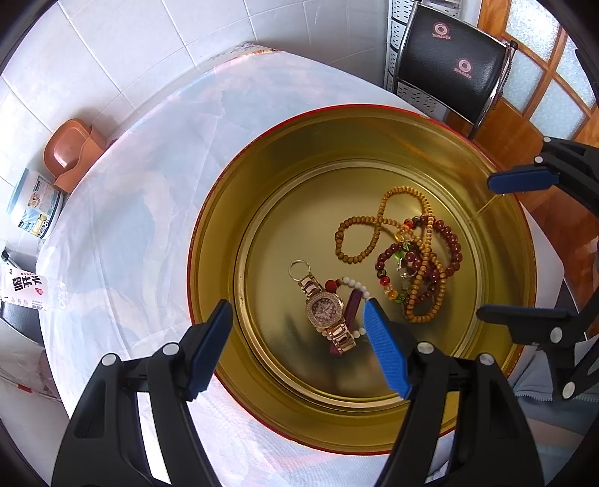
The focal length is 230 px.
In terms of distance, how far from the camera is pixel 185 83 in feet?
1.294

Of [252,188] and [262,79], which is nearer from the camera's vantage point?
[252,188]

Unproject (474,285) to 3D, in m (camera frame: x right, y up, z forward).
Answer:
(0.182, -0.041, 0.181)

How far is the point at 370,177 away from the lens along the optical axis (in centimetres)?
23.3

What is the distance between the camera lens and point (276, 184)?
9.09 inches

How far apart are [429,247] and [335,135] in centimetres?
13.8

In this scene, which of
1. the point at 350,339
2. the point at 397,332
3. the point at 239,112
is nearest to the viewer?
the point at 397,332

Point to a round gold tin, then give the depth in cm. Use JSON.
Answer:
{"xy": [261, 180], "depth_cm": 20.6}

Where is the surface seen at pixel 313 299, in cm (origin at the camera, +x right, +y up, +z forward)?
(1.4, -4.5, 18.7)

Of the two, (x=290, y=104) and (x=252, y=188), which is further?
(x=290, y=104)

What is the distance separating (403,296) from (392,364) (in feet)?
0.419

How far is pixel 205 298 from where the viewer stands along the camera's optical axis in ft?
0.497

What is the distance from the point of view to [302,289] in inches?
7.99

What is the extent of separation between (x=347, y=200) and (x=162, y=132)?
353 mm

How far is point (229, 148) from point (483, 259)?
13.25 inches

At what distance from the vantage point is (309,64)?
1.099 ft

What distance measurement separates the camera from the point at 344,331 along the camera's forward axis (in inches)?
6.78

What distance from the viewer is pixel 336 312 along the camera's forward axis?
177 mm
